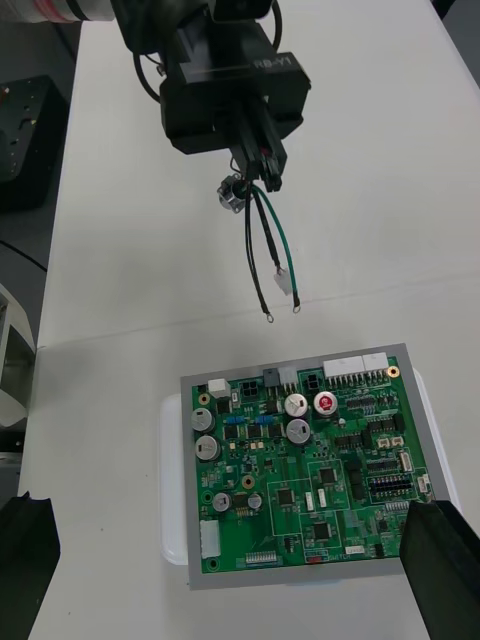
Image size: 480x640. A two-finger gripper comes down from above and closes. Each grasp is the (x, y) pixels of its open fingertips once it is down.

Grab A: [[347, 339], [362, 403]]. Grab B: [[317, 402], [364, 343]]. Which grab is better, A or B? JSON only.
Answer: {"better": "A", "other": "slips"}

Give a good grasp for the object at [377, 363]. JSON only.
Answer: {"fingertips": [[350, 346], [362, 395]]}

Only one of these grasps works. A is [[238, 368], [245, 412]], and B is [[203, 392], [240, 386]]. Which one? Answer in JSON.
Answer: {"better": "B", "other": "slips"}

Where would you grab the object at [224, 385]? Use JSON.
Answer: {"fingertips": [[221, 413], [222, 369]]}

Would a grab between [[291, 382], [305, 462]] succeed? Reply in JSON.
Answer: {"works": true}

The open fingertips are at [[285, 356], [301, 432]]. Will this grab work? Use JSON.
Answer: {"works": false, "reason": "finger_hits_object"}

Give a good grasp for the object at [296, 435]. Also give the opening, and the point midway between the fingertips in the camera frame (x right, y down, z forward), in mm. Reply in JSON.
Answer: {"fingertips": [[293, 378], [305, 467]], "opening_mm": 68, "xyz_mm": [50, 77, 305]}

